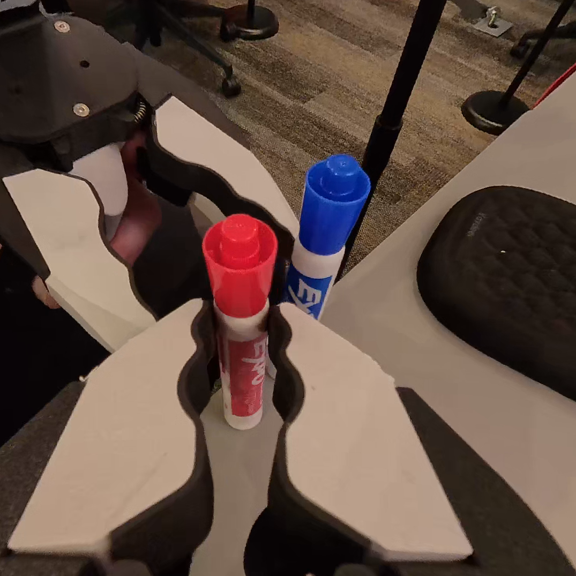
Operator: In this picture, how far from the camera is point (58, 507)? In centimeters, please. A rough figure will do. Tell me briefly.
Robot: The depth of point (58, 507) is 6 centimeters.
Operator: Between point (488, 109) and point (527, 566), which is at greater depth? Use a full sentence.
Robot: Checking point (488, 109) against point (527, 566), the farther from the camera turns out to be point (488, 109).
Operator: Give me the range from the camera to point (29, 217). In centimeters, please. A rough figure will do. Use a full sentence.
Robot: In this image, the depth of point (29, 217) is roughly 14 centimeters.
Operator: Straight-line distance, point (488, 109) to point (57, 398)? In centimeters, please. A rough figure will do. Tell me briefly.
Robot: Straight-line distance, point (488, 109) to point (57, 398): 193 centimeters.
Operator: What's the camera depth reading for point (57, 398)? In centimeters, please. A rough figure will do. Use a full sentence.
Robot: Seen from the camera, point (57, 398) lies at a depth of 8 centimeters.
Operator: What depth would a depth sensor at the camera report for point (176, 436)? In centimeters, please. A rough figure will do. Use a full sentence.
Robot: From where the picture was taken, point (176, 436) is about 7 centimeters away.
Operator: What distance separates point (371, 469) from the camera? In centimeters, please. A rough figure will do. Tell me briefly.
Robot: The camera's distance to point (371, 469) comes out to 7 centimeters.
